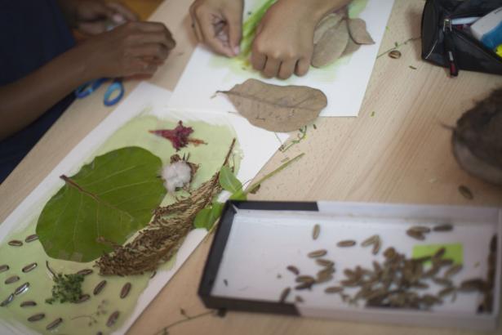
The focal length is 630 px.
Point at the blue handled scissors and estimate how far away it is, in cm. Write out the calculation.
Pixel: (108, 94)
Endpoints: (76, 90), (123, 91)
Apparent size = sqrt((123 - 76)^2 + (91 - 90)^2) = 47 px
Real size: about 7.2 cm
Distance from the camera = focal length * real size / apparent size = 630 * 7.2 / 47 = 96.5 cm
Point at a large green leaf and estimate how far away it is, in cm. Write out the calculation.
Pixel: (102, 204)
Endpoints: (45, 248), (159, 158)
Apparent size = sqrt((159 - 45)^2 + (248 - 158)^2) = 145 px
Real size: about 18.9 cm
Distance from the camera = focal length * real size / apparent size = 630 * 18.9 / 145 = 82.1 cm
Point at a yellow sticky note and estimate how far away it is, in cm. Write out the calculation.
Pixel: (433, 248)
Endpoints: (413, 249), (463, 252)
Apparent size = sqrt((463 - 413)^2 + (252 - 249)^2) = 50 px
Real size: about 5.4 cm
Distance from the camera = focal length * real size / apparent size = 630 * 5.4 / 50 = 68.0 cm
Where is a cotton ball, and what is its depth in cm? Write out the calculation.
Pixel: (176, 175)
Endpoints: (166, 187), (187, 164)
Apparent size = sqrt((187 - 166)^2 + (187 - 164)^2) = 31 px
Real size: about 4.0 cm
Distance from the camera = focal length * real size / apparent size = 630 * 4.0 / 31 = 81.3 cm
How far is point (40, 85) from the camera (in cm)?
92.7
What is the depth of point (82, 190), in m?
0.836
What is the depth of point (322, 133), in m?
0.807
